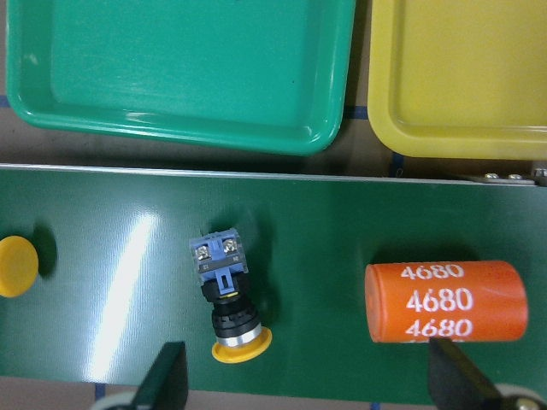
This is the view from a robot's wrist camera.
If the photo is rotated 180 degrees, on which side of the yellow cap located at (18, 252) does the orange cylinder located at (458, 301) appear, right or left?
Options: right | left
left
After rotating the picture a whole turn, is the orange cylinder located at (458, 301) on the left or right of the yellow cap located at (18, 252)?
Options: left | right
right
